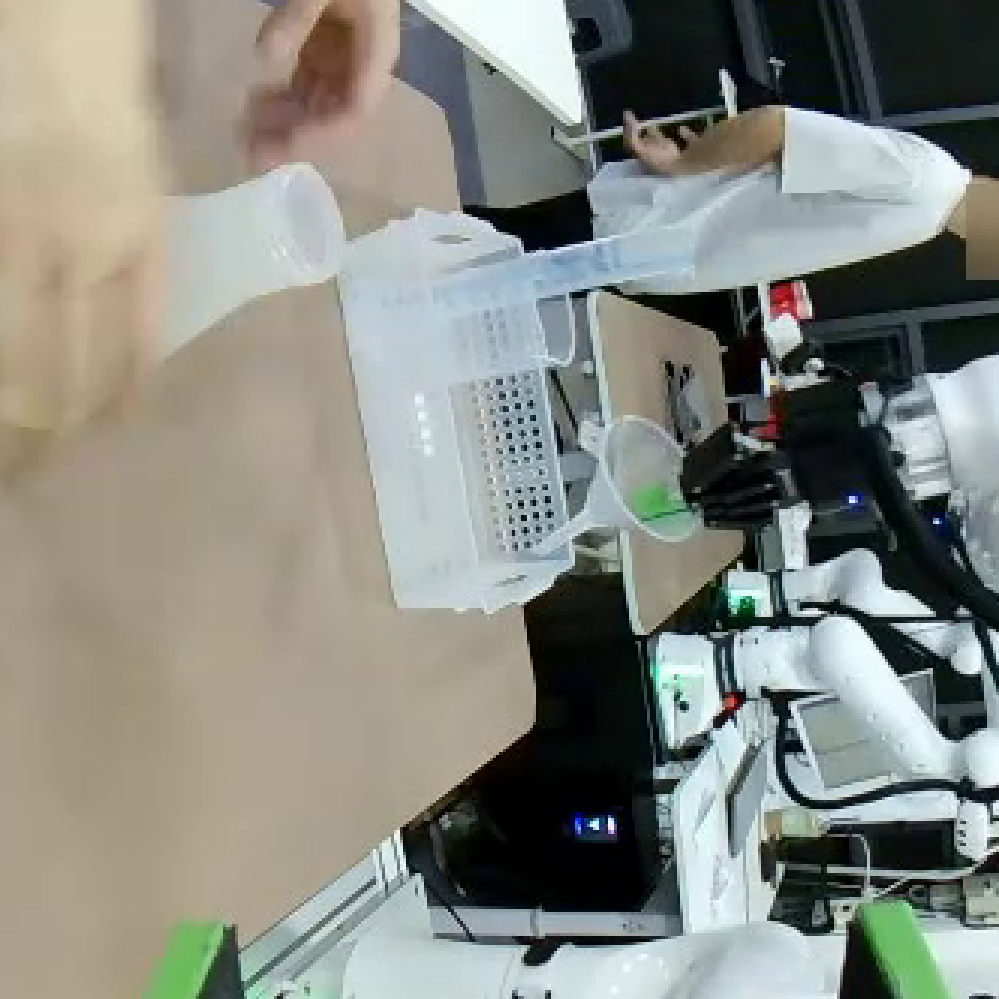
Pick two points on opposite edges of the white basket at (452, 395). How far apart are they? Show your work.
Actual span ≈ 28.6 cm
Opposite edges: (425, 211), (491, 608)
Span in pixels = √((491 - 425)² + (608 - 211)²) = 402 px
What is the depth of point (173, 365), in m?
0.555
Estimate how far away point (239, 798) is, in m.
0.583
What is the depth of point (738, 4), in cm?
427.2
